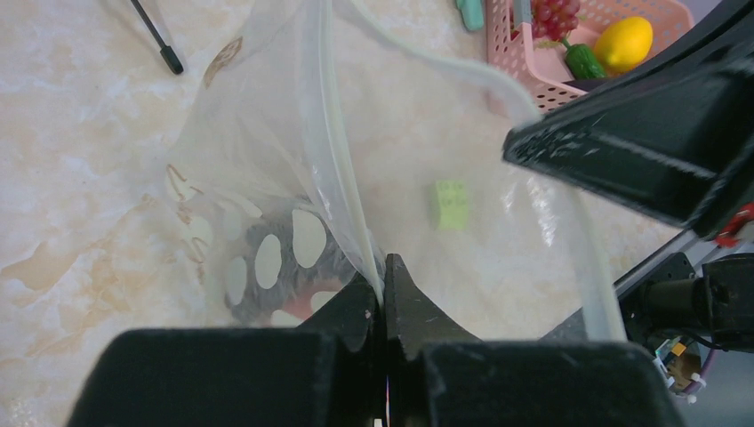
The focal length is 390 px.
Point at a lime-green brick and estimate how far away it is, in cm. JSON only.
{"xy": [448, 191], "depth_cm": 38.2}
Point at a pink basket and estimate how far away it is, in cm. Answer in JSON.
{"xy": [527, 55], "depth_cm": 38.0}
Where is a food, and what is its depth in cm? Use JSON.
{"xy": [624, 42], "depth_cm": 49.5}
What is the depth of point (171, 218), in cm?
30.2
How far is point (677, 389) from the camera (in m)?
0.45
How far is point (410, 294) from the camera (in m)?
0.10
